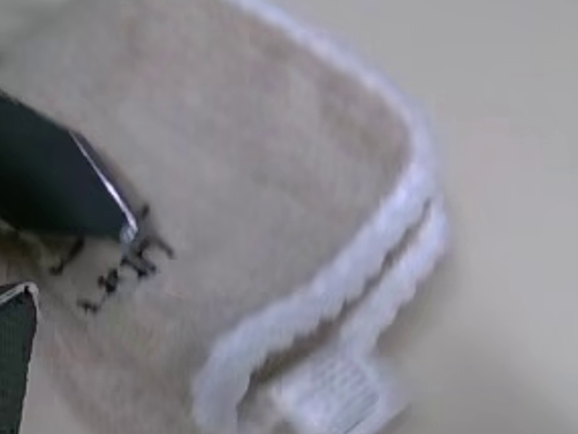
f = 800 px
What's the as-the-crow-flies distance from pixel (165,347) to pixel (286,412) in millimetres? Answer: About 36 millimeters
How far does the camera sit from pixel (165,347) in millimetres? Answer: About 208 millimeters
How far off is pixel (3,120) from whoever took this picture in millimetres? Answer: About 196 millimeters
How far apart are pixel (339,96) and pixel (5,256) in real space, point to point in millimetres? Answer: About 111 millimeters
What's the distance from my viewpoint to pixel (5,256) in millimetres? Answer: About 221 millimeters
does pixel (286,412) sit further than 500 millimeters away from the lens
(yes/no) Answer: No
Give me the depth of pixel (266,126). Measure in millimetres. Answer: About 249 millimeters
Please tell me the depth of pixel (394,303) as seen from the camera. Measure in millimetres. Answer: About 224 millimeters
